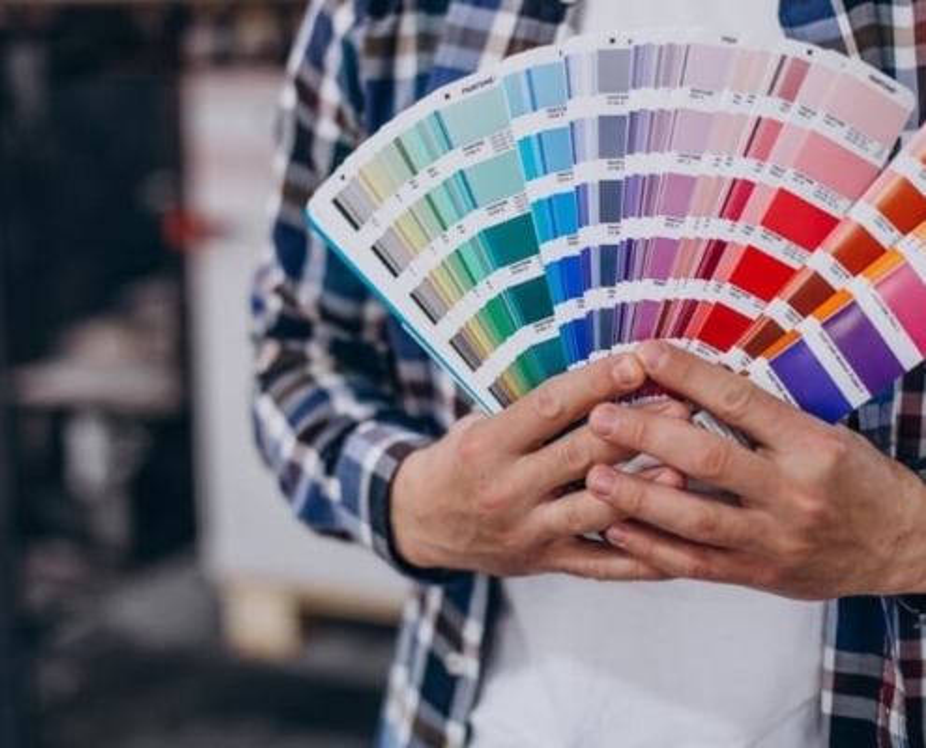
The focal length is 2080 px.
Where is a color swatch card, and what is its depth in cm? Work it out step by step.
Location: (638, 210)
Opposite edges: (313, 227), (925, 193)
Apparent span = sqrt((925 - 313)^2 + (227 - 193)^2) = 613 px
Actual span: about 27.3 cm
Distance = focal length * actual span / apparent span = 2080 * 27.3 / 613 = 92.6 cm
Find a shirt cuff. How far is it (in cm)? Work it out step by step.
Location: (375, 492)
Opposite edges: (361, 425), (412, 580)
Apparent span = sqrt((412 - 361)^2 + (580 - 425)^2) = 163 px
Actual span: about 8.5 cm
Distance = focal length * actual span / apparent span = 2080 * 8.5 / 163 = 108.5 cm
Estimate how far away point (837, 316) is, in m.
0.895
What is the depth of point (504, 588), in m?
1.104
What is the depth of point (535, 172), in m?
0.934
